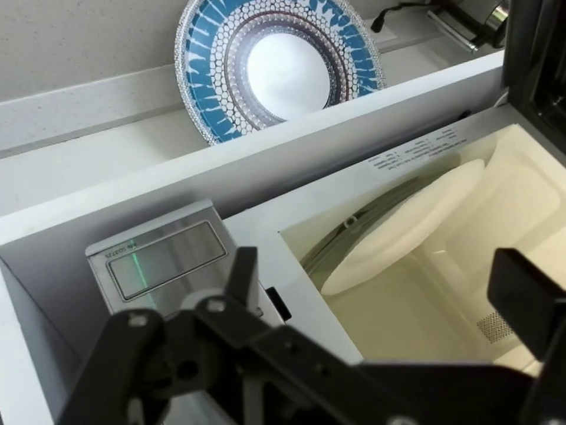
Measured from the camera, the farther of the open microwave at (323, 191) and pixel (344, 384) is the open microwave at (323, 191).
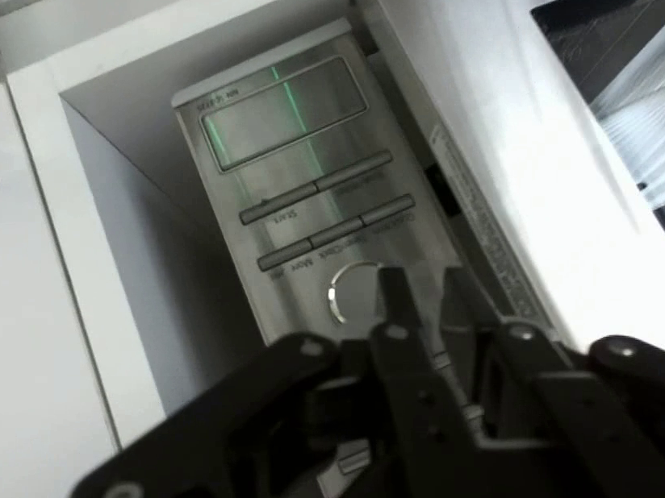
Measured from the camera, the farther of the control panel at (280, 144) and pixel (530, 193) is the control panel at (280, 144).
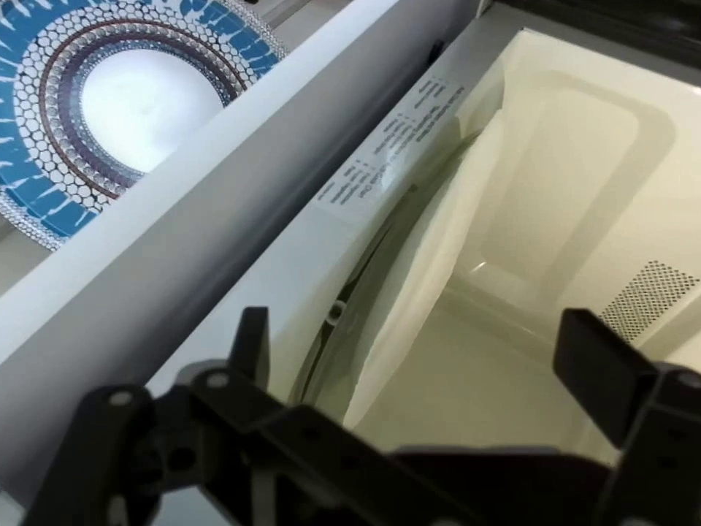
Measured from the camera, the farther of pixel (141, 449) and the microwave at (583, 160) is the microwave at (583, 160).
